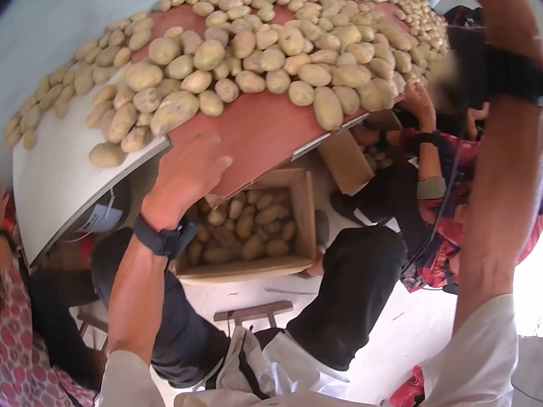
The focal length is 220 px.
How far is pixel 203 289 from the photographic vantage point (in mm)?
755

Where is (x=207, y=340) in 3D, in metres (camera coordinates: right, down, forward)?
(-0.136, 0.281, 0.381)

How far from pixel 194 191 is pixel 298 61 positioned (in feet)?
1.407

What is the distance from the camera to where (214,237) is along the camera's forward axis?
2.361ft

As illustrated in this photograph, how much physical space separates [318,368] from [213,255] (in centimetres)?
49.2

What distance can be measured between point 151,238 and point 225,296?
2.036 ft

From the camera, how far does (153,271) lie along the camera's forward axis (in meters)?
0.239

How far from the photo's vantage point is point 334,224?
84.7cm

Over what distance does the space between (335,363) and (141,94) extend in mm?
674

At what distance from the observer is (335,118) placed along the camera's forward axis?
0.448m

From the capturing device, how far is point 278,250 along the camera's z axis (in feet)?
2.463

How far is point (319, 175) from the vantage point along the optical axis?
1006 mm

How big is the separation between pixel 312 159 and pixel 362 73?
0.592 meters

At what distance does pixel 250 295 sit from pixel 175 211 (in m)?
0.642

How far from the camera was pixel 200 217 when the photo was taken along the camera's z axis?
71.2cm

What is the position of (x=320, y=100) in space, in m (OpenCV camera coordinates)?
(0.107, -0.230, 0.450)

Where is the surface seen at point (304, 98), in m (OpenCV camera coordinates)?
(0.072, -0.235, 0.453)

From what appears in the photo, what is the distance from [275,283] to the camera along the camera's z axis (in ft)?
2.691
